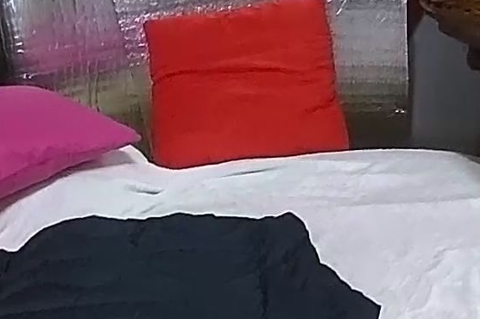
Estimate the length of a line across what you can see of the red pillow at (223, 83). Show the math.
Real size ~ 38.9 cm
Edges: (152, 91), (334, 71)
Size in the image = sqrt((334 - 152)**2 + (91 - 71)**2) = 183 px
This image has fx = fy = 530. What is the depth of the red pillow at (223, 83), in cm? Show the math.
Distance from the camera = focal length * real size / size in the image = 530 * 38.9 / 183 = 112.7 cm
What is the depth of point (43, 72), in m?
1.227
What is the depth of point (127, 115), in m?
1.282
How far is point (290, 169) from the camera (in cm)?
92.1
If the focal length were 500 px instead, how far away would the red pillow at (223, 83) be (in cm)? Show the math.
Distance from the camera = focal length * real size / size in the image = 500 * 38.9 / 183 = 106.3 cm
